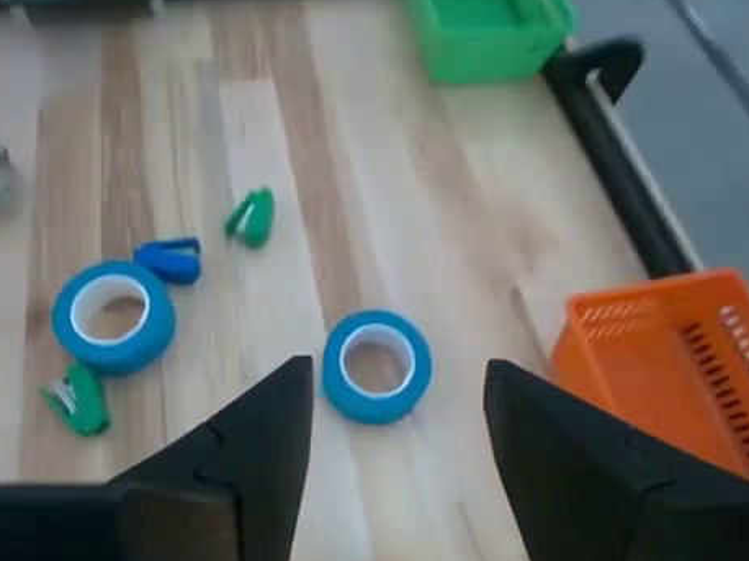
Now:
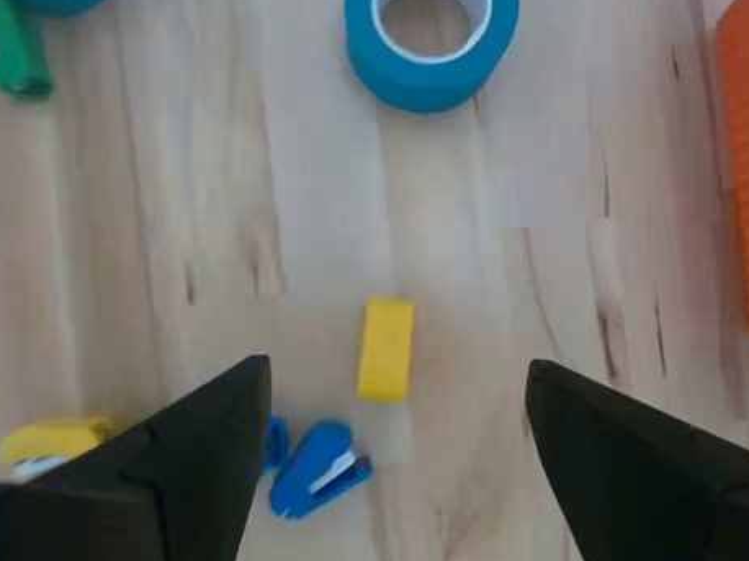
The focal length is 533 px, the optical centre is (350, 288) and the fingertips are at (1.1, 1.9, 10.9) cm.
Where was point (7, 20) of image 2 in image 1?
[88, 384]
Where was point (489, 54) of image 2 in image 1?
[417, 390]
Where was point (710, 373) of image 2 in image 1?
out of view
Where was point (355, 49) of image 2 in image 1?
[330, 391]
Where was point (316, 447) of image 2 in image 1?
out of view
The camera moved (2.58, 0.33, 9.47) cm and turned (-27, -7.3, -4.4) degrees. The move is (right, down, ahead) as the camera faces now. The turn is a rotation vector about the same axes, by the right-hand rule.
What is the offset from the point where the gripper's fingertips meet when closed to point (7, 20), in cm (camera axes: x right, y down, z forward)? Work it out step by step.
In image 1: (88, 384)
Lens distortion: small
Corrected for the turn = (88, 384) rotated by (27, 7.3, 4.4) degrees = (164, 111)
Disparity in x = 164 − 7 = 157 px
Pixels from centre = 164 − 350 = -186 px
Depth = (focal length × move right − pixels from centre × move ahead) / disparity = (533 × 2.58 − (-186) × 9.47) / 157 = (1375.14 − (-1761.42)) / 157 = 3136.56 / 157 = 20.0 cm
Right of the camera ≈ -13.0 cm
Down from the camera ≈ -10.2 cm
Offset = (right, down, depth) − fingertips = (-13.0, -10.2, 20.0) − (1.1, 1.9, 10.9) = (-14.1, -12.1, 9.1) cm
Between the fingers? no
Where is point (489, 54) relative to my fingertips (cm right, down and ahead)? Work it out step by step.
In image 1: (417, 390)
Lens distortion: small
Corrected for the turn = (417, 390) rotated by (27, 7.3, 4.4) degrees = (492, 141)
Disparity in y = 141 − 54 = 87 px
Pixels from centre = 141 − 288 = -147 px
Depth = (focal length × move down − pixels from centre × move ahead) / disparity = (533 × 0.33 − (-147) × 9.47) / 87 = (175.89 − (-1392.09)) / 87 = 1567.98 / 87 = 18.0 cm
Right of the camera = (x − centre x) × depth / focal length = (489 − 350) × 18.0 / 533 = 4.7 cm
Down from the camera = (y − centre y) × depth / focal length = (54 − 288) × 18.0 / 533 = -7.9 cm
Offset = (right, down, depth) − fingertips = (4.7, -7.9, 18.0) − (1.1, 1.9, 10.9) = (3.6, -9.8, 7.1) cm
Between the fingers? no
